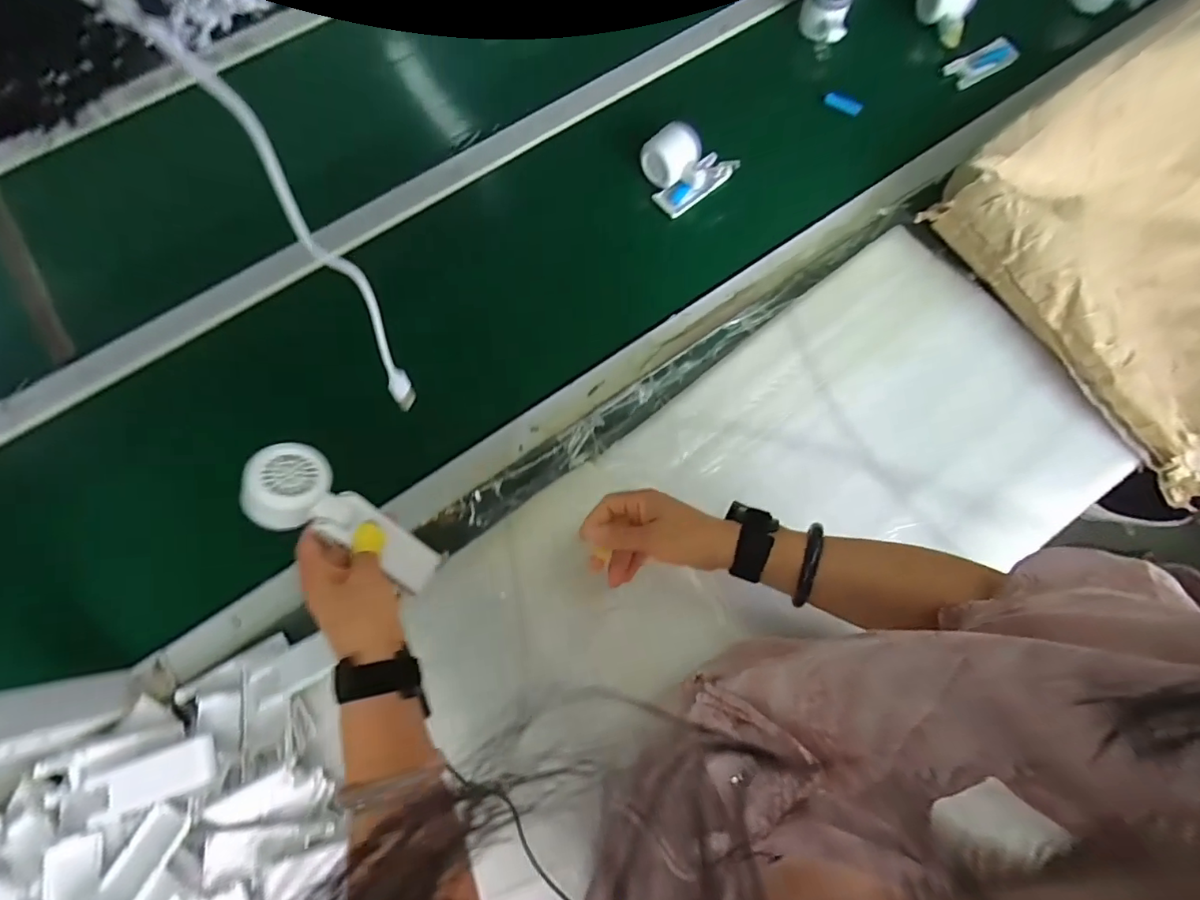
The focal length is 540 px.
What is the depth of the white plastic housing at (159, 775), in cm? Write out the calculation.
Edges: (85, 787), (212, 738)
Actual span ≈ 12.1 cm
Apparent span = √((212 − 85)² + (787 − 738)²) = 136 px
Distance = focal length × actual span / apparent span = 540 × 12.1 / 136 = 48.0 cm
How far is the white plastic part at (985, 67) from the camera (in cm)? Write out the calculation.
Edges: (945, 77), (1011, 42)
Actual span ≈ 10.3 cm
Apparent span = √((1011 − 945)² + (77 − 42)²) = 75 px
Distance = focal length × actual span / apparent span = 540 × 10.3 / 75 = 74.2 cm
